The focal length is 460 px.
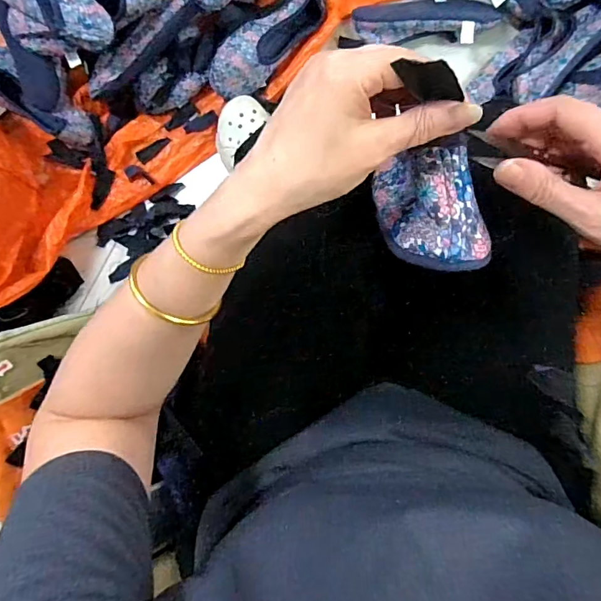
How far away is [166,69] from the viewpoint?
777 mm

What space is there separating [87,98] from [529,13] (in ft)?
2.625

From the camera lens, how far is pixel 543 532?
0.285 m

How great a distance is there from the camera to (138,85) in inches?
30.37

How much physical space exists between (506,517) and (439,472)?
0.067 metres

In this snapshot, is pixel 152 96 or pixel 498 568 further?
pixel 152 96

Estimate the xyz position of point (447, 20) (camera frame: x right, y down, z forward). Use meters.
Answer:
(0.259, -0.497, 0.740)

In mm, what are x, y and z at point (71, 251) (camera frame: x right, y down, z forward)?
(-396, -94, 824)

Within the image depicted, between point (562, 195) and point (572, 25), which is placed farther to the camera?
point (572, 25)

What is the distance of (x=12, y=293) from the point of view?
0.764m

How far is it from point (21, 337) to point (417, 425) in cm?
36.2

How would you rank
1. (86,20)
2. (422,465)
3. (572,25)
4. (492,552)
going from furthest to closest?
(572,25)
(86,20)
(422,465)
(492,552)

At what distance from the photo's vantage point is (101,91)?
0.744m

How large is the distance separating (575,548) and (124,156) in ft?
2.669

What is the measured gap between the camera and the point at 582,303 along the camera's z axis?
46.0 cm

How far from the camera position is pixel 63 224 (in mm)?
770

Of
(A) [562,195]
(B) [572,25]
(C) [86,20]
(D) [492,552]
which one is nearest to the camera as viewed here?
(A) [562,195]

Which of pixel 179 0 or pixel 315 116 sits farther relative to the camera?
pixel 179 0

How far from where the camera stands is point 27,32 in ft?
2.224

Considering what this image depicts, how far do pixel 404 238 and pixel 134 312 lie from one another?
0.558ft

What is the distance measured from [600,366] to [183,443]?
1.404 feet

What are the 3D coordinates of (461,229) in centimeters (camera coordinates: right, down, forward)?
(9.4, -4.3, 26.1)

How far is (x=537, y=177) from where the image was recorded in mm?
245
